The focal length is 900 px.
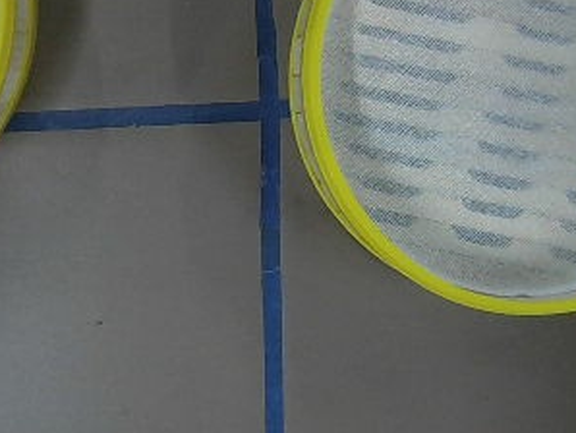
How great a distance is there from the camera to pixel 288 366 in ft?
1.612

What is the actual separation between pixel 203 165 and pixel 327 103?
73 mm

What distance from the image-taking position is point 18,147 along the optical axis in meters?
0.457

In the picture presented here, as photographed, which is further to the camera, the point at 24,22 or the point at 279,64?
the point at 279,64

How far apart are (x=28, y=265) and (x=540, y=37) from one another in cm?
28.0

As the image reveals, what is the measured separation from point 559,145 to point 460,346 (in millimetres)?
118

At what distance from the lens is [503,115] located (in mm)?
456

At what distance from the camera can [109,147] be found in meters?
0.463

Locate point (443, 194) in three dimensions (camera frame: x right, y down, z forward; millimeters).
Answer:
(76, -11, 458)

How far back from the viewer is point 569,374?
0.508 meters

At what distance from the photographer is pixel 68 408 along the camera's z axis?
48.2cm

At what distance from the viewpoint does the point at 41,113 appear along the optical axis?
0.456m

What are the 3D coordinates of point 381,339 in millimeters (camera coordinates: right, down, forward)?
(50, 67, 495)

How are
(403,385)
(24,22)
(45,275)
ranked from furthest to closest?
(403,385)
(45,275)
(24,22)

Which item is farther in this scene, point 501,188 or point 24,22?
point 501,188

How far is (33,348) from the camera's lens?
0.475m

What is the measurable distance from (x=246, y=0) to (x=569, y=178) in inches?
7.15

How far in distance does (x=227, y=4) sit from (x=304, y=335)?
178mm

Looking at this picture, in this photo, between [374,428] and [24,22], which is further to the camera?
[374,428]

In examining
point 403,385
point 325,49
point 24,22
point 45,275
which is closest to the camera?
point 24,22

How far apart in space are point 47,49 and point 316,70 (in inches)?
5.56

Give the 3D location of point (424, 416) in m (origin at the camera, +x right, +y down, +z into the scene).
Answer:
(0.074, 0.110, 0.503)

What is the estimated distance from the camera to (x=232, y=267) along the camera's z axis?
480 millimetres
